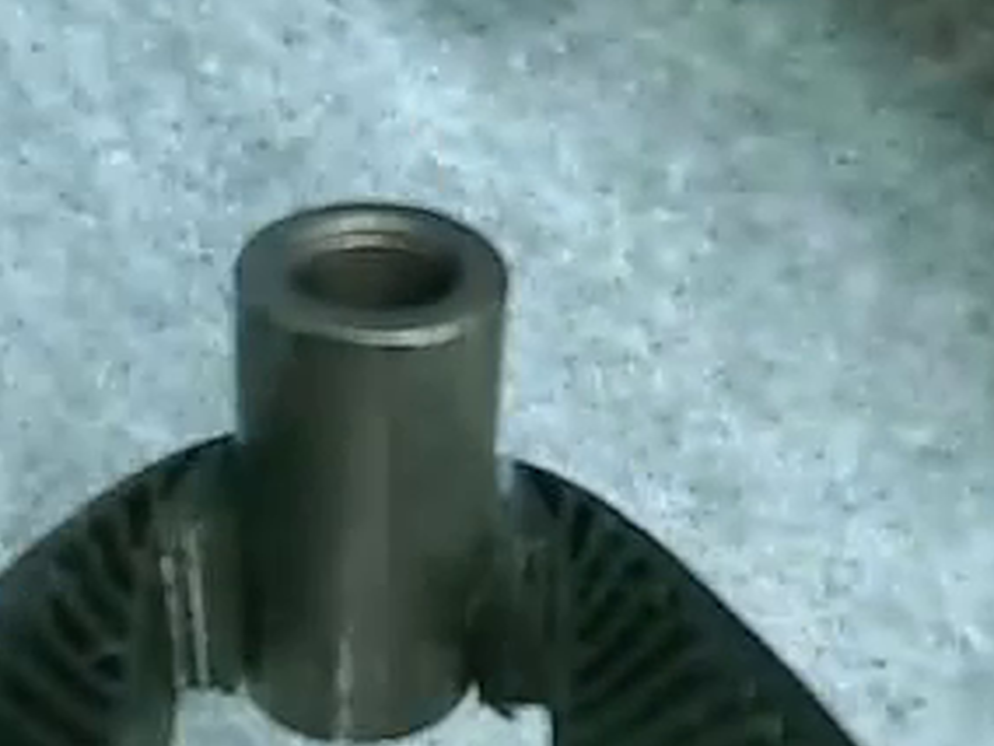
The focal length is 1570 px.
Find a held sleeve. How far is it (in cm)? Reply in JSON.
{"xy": [369, 443], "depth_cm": 10.5}
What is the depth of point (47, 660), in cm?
9.8
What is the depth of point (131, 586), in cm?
10.6
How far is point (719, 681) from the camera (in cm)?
9.9
